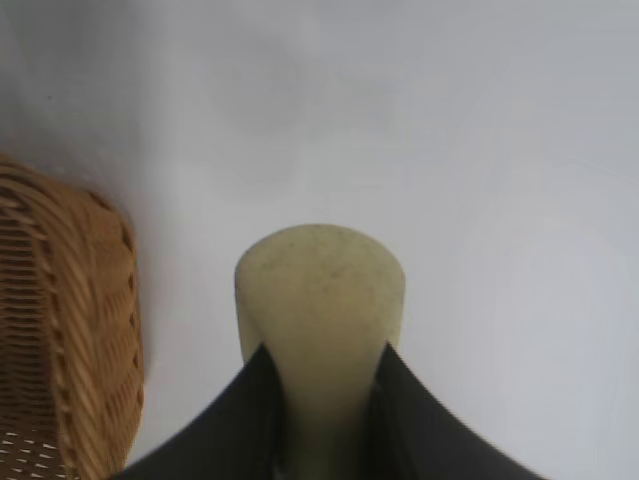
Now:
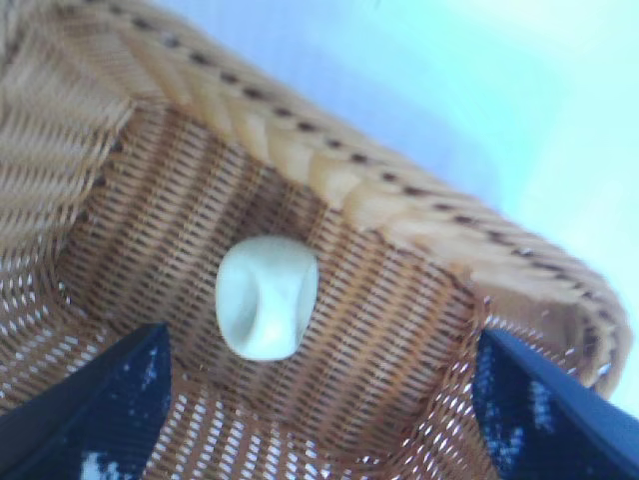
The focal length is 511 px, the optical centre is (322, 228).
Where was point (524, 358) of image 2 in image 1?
on the gripper
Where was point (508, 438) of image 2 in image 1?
on the gripper
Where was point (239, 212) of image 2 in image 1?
out of view
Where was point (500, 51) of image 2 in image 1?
out of view
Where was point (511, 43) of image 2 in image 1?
out of view
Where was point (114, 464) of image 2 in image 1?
on the gripper
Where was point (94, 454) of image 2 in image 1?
on the gripper
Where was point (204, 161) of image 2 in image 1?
out of view
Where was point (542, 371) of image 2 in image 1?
on the gripper
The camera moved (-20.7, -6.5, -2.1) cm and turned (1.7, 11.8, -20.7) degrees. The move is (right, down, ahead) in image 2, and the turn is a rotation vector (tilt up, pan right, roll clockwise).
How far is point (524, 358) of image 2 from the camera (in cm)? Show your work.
Match in image 1: it moves with the camera, so can't triangulate
Depth ≈ 10.3 cm
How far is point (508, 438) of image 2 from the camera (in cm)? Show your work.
Match in image 1: it moves with the camera, so can't triangulate
Depth ≈ 10.4 cm
